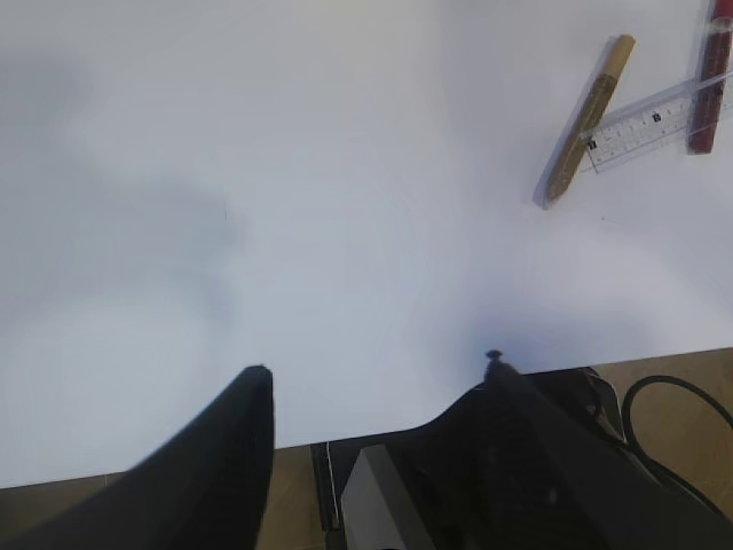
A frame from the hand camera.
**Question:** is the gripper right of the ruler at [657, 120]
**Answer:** No.

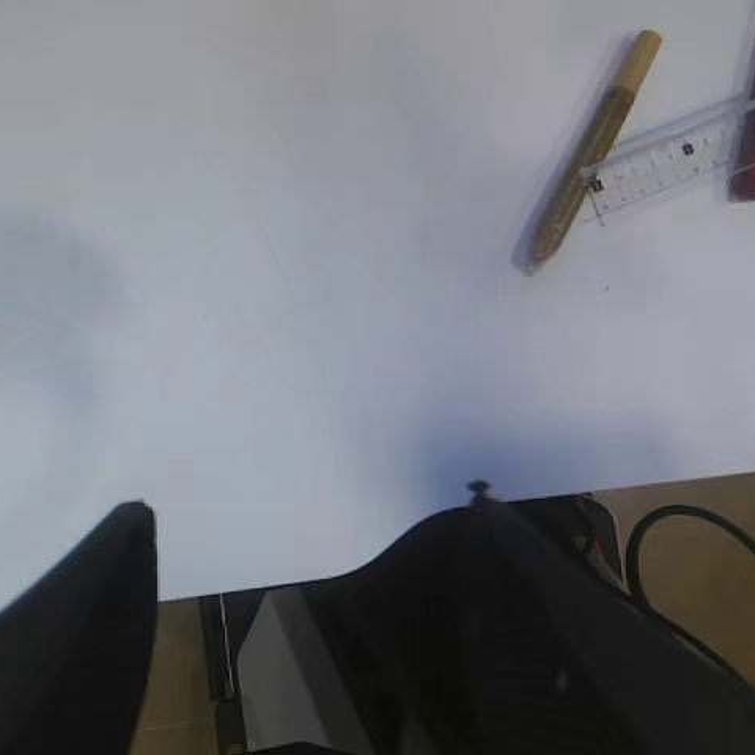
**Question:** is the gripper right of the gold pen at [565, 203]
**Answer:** No.

